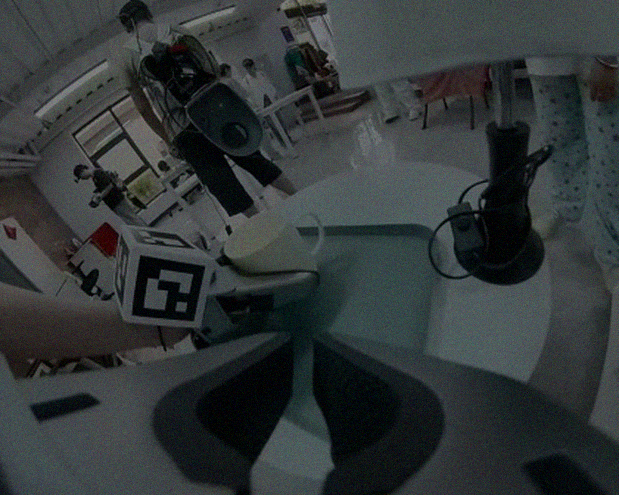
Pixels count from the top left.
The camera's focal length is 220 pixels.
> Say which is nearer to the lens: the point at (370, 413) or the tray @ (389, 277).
point at (370, 413)
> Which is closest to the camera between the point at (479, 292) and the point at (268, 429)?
point at (268, 429)
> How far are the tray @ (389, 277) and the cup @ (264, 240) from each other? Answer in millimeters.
145
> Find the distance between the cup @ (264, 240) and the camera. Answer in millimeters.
230
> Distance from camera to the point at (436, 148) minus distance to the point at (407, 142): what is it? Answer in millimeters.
-258
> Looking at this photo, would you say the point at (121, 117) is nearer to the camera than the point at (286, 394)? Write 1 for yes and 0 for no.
0
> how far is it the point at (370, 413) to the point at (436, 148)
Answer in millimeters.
2046
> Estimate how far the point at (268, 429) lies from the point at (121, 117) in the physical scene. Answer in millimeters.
5036
